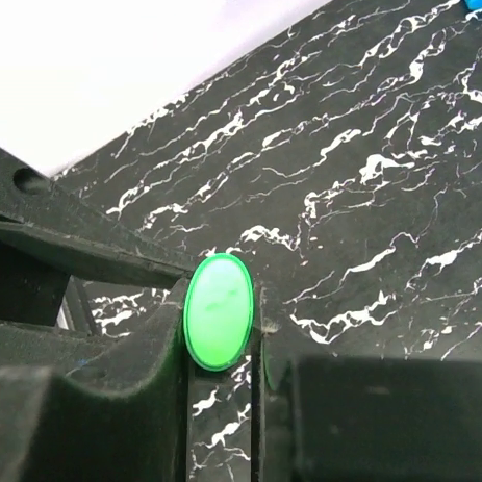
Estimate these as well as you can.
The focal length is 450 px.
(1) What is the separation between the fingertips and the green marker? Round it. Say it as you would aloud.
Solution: Four centimetres.
